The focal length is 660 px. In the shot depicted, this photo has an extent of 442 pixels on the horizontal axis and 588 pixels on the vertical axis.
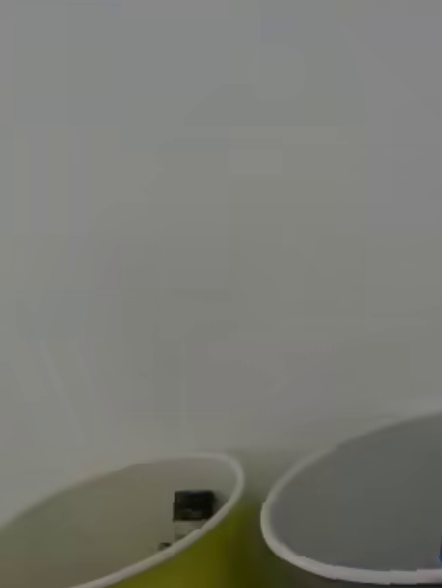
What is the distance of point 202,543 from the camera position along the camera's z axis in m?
0.373

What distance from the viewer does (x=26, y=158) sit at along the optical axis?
1.685ft

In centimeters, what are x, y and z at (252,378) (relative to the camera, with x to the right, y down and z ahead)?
(2.3, 6.3, 48.7)

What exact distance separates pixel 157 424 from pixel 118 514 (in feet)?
0.255

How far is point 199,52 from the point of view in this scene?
449mm

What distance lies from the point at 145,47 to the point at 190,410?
0.266 metres

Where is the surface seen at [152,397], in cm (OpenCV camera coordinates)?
(-5.5, 8.3, 52.2)

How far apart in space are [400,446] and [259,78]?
0.834ft

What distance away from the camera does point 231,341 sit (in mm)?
487

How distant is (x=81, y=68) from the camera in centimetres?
48.0

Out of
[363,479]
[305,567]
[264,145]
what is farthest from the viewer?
[264,145]

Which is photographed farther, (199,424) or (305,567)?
(199,424)

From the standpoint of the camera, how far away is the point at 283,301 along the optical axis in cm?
46.6

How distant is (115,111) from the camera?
47.9 centimetres

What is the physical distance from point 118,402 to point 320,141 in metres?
0.258

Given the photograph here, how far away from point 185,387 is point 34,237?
6.69 inches

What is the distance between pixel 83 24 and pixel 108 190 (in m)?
0.116

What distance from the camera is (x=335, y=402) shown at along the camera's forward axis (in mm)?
469

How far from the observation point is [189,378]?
1.660ft

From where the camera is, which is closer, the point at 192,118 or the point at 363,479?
the point at 363,479

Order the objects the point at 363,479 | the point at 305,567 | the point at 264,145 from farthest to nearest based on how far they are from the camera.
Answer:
the point at 264,145 → the point at 363,479 → the point at 305,567

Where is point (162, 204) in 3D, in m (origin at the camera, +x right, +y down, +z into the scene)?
(-0.043, -0.064, 0.482)
